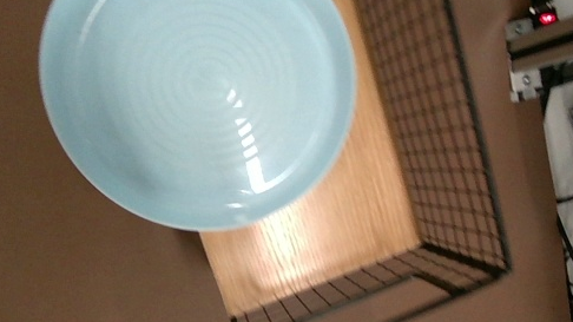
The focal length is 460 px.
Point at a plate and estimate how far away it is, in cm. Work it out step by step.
Location: (198, 58)
Edge pixels: (61, 142), (331, 2)
Span in the image = sqrt((331 - 61)^2 + (142 - 2)^2) = 304 px
Physical span: about 18.3 cm
Depth = focal length * physical span / span in the image = 460 * 18.3 / 304 = 27.7 cm
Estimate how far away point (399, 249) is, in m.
0.345
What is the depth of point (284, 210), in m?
0.319
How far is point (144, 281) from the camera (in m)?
0.441
